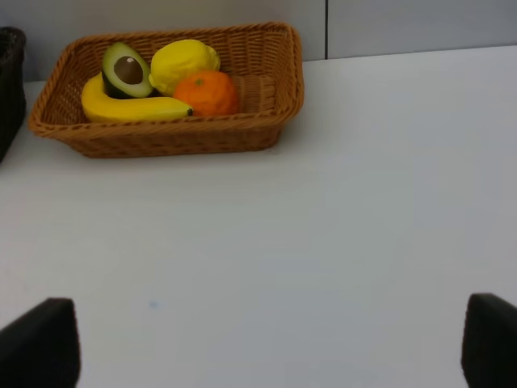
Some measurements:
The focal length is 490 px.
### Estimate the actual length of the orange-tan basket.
29.9 cm.

